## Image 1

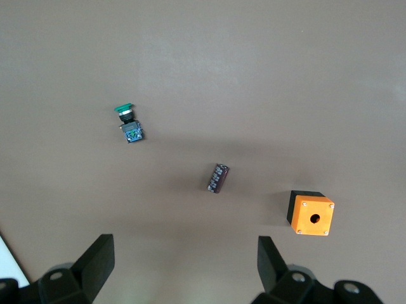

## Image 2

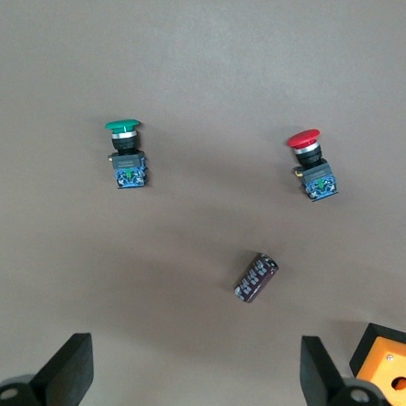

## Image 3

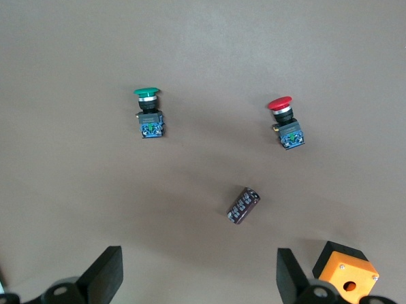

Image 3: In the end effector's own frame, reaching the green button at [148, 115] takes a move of 10.0 cm to the left, 9.9 cm up and 26.9 cm forward.
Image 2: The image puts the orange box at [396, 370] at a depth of 44.1 cm.
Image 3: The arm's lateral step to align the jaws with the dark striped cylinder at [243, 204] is 5.5 cm to the right.
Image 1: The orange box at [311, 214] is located 43.1 cm from the end effector's fingertips.
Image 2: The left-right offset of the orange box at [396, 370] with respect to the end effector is 22.9 cm to the right.
